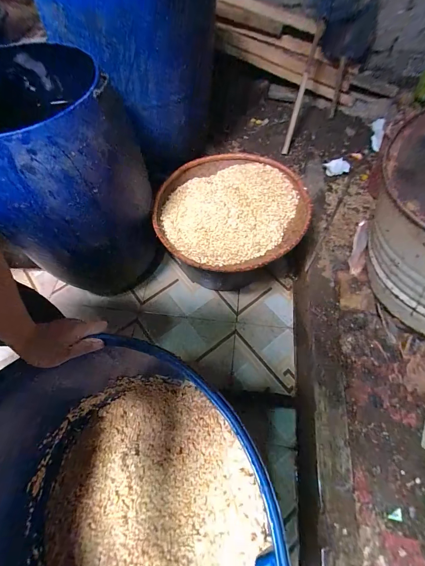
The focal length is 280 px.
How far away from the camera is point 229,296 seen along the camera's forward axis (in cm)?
117.7

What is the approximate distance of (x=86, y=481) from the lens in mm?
797

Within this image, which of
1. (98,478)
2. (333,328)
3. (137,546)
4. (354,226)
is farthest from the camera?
(354,226)

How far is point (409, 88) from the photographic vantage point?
56.38 inches

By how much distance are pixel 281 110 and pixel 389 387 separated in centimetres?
154.9

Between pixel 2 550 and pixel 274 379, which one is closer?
pixel 2 550

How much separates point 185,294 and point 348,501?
826 mm

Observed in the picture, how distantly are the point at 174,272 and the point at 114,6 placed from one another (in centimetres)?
85.4

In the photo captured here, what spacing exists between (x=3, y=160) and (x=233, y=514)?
891 millimetres

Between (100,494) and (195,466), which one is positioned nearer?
(195,466)

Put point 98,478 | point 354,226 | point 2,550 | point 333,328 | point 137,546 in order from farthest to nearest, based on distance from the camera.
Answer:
point 354,226 → point 333,328 → point 98,478 → point 137,546 → point 2,550

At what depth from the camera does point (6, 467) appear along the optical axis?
25.08 inches

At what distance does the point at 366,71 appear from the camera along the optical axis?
1.46 m

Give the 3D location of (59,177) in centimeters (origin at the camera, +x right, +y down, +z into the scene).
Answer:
(-34.3, -23.8, 60.8)

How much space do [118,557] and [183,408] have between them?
0.40 m

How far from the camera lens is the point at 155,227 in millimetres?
931

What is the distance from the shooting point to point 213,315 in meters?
1.15

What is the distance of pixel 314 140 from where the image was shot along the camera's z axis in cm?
138.6

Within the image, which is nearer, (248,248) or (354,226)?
(248,248)

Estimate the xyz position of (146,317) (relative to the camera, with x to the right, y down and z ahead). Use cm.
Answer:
(-27.5, 14.4, 115.4)

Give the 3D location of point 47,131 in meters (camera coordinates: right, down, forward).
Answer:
(-0.339, -0.311, 0.553)

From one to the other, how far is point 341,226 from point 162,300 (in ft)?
2.62

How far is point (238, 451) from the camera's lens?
650 millimetres
